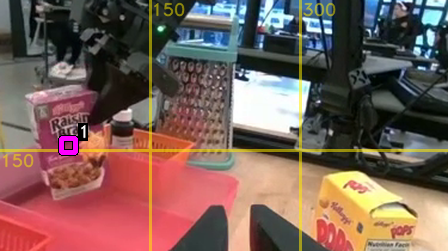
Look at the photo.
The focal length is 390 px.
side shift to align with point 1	159 millimeters left
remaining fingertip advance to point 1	315 millimeters
